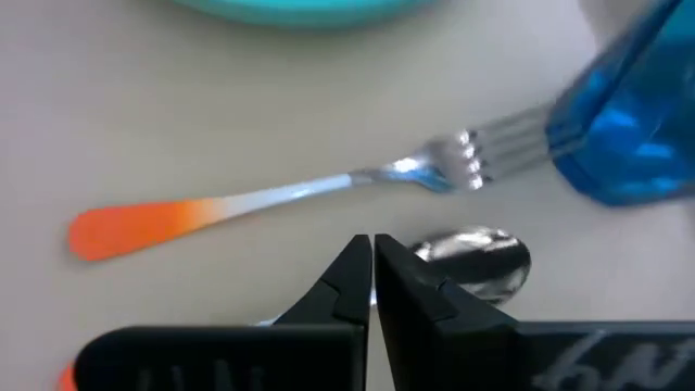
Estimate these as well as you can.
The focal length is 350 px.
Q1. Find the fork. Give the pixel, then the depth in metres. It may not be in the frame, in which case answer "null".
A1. (316, 188), 0.150 m

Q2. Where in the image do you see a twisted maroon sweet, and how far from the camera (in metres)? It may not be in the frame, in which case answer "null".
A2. null

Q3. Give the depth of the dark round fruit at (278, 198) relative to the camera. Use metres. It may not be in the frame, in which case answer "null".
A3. null

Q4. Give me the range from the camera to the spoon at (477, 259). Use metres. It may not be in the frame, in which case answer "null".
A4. 0.138 m

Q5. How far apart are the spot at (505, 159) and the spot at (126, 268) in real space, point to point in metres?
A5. 0.165 m

